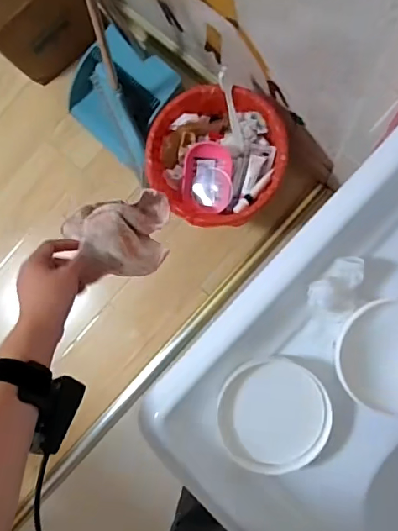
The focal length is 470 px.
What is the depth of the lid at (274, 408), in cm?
44.0
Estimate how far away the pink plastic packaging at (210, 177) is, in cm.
104.6
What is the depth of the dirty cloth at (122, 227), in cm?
56.1
